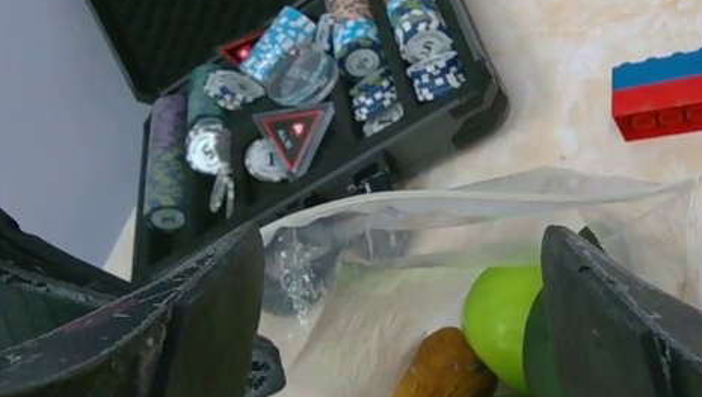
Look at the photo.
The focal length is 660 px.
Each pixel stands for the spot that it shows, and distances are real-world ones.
line length pixel (467,95) to pixel (230,154)	0.215 metres
line length pixel (666,5) to pixel (609,77)	0.069 metres
pixel (609,77) distance to camera	0.433 metres
camera range to pixel (594,121)	0.425 metres
pixel (666,5) z-depth	0.432 metres
